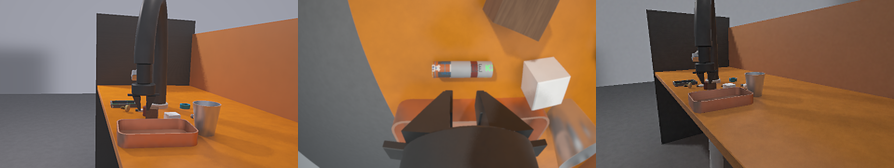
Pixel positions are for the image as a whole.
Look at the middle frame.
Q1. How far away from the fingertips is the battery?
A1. 0.038 metres

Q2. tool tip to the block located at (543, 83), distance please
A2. 0.084 metres

